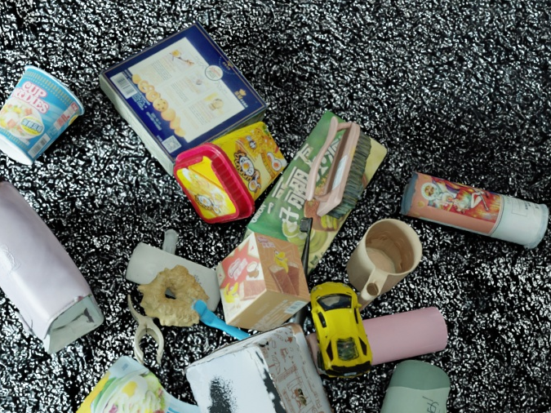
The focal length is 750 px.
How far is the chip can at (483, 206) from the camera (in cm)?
115.6
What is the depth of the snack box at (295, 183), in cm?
111.0
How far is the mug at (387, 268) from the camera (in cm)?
107.0
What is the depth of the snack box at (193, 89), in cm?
112.7
